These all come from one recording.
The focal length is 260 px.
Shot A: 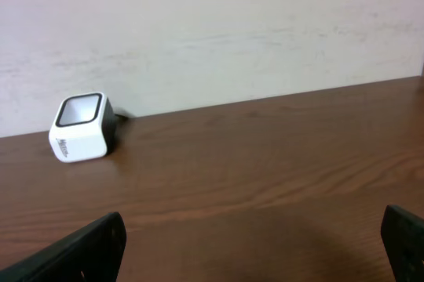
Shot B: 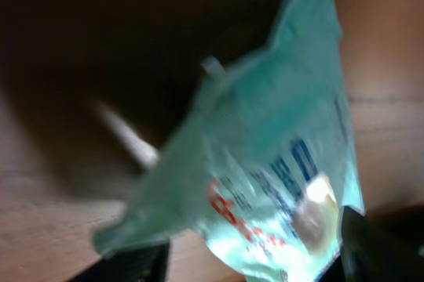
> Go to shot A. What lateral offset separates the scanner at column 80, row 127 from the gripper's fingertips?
left by 290 mm
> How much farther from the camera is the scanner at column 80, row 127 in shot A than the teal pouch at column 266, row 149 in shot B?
372 mm
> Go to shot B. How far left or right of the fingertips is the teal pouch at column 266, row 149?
right by 5 mm
